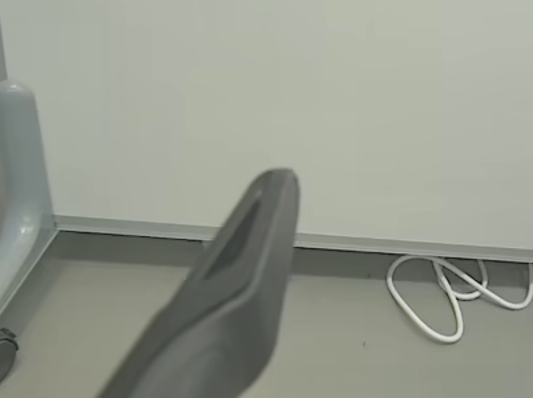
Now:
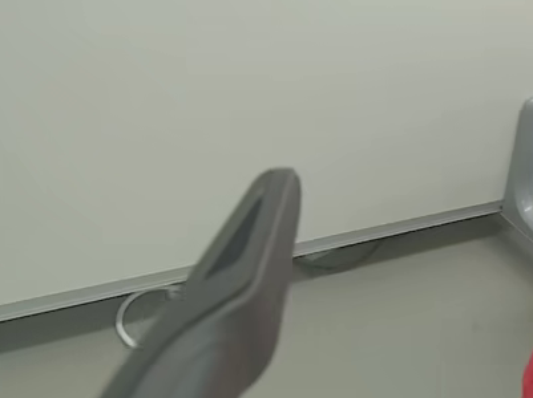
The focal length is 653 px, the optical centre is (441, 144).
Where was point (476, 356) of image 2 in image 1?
out of view
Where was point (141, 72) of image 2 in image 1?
[475, 64]
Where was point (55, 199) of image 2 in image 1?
[376, 157]
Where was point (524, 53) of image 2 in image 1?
out of view
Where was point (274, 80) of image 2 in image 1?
out of view
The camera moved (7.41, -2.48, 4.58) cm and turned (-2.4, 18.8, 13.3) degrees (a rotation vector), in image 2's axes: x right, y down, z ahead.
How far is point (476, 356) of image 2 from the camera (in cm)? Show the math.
Same point in image 1: out of view, so can't triangulate
Depth by eye ≈ 77.6 cm
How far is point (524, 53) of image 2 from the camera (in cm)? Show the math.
Same point in image 1: out of view, so can't triangulate
Depth by eye ≈ 82.6 cm
